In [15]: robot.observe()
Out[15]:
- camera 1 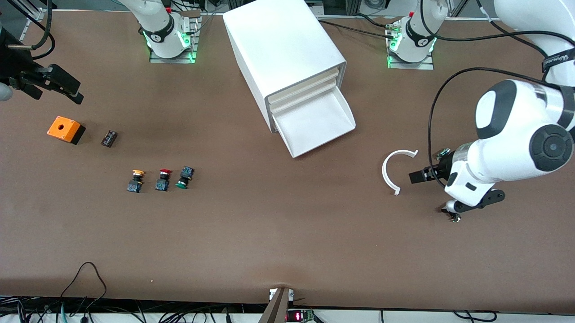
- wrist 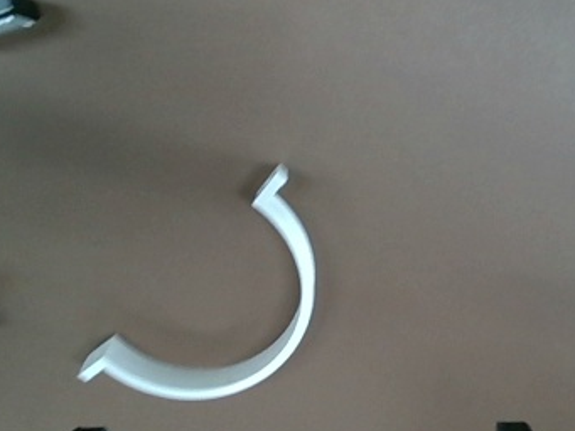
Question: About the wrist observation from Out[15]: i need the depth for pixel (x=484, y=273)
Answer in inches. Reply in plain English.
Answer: 17.2in or so.

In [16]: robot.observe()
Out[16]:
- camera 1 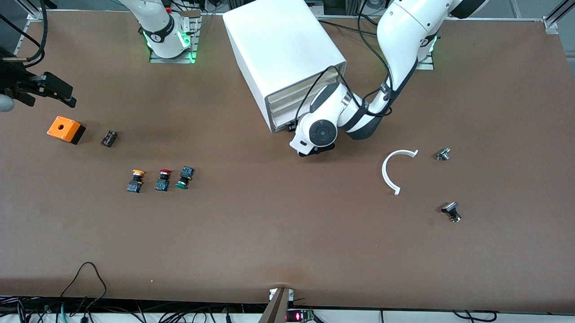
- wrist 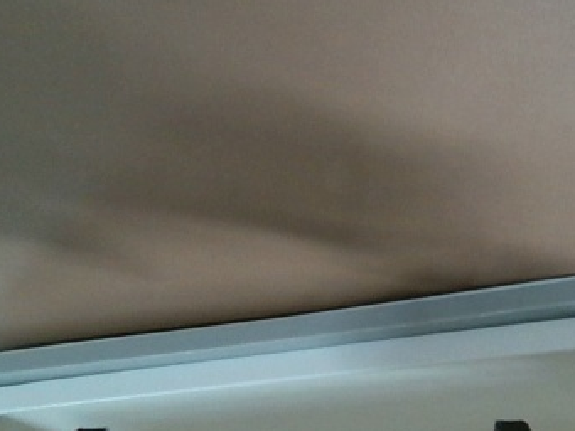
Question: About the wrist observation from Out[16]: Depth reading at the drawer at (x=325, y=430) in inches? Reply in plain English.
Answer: It's roughly 8.8in from the lens.

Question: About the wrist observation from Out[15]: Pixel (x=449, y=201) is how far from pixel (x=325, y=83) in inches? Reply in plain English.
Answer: The distance is about 4.4in.

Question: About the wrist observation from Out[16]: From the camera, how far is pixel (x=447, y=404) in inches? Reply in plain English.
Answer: Maybe 8.2in.

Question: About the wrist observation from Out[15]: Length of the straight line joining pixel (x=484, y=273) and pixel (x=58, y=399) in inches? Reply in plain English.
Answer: My estimate is 12.2in.

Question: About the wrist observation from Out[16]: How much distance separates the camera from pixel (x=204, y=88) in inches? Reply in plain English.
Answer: That's 7.1in.

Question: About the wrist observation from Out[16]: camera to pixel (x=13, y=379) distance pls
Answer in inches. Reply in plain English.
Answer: I'd say 9.8in.

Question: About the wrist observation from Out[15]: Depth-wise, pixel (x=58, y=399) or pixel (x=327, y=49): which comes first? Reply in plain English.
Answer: Pixel (x=327, y=49) is nearer.

